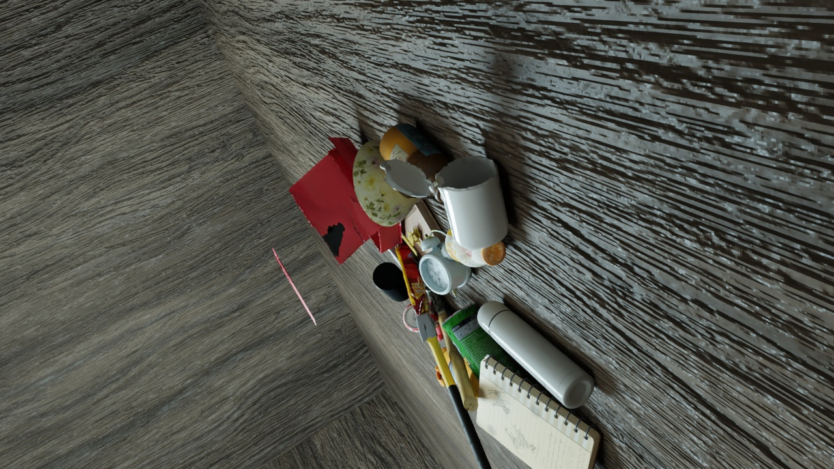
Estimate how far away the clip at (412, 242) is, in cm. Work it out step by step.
Endpoints: (415, 226), (415, 254)
Real size: about 5.2 cm
Apparent size = 254 - 226 = 28 px
Focal length: about 600 px
Depth = focal length * real size / apparent size = 600 * 5.2 / 28 = 111.4 cm
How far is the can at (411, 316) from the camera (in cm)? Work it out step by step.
Endpoints: (404, 307), (435, 321)
Real size: about 7.3 cm
Apparent size = sqrt((435 - 404)^2 + (321 - 307)^2) = 34 px
Depth = focal length * real size / apparent size = 600 * 7.3 / 34 = 128.8 cm
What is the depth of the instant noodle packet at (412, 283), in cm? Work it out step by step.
Endpoints: (401, 244), (422, 314)
Real size: about 14.8 cm
Apparent size = sqrt((422 - 401)^2 + (314 - 244)^2) = 73 px
Depth = focal length * real size / apparent size = 600 * 14.8 / 73 = 121.6 cm
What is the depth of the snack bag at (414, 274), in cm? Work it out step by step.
Endpoints: (402, 242), (423, 313)
Real size: about 16.2 cm
Apparent size = sqrt((423 - 402)^2 + (313 - 242)^2) = 74 px
Depth = focal length * real size / apparent size = 600 * 16.2 / 74 = 131.4 cm
